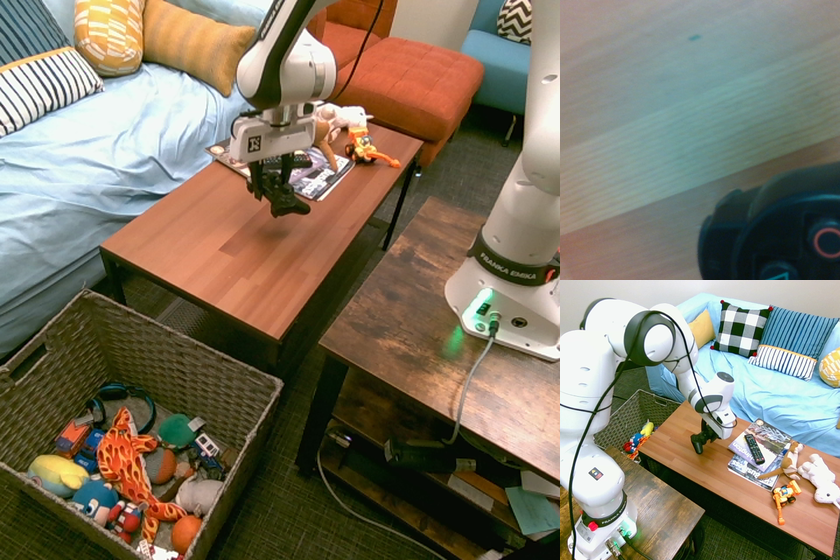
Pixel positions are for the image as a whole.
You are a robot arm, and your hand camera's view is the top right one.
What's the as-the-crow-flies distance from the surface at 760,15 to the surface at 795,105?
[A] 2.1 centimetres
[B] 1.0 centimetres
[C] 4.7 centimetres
[C]

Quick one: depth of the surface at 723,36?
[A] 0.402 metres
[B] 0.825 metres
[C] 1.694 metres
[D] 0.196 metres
[D]

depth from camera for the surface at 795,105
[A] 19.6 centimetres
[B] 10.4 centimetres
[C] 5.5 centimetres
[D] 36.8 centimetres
[A]

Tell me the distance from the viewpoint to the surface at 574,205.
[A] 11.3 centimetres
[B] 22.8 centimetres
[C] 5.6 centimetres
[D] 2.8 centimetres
[B]

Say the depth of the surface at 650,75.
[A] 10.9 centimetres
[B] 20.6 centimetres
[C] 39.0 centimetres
[B]

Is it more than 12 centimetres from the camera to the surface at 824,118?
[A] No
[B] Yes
[B]

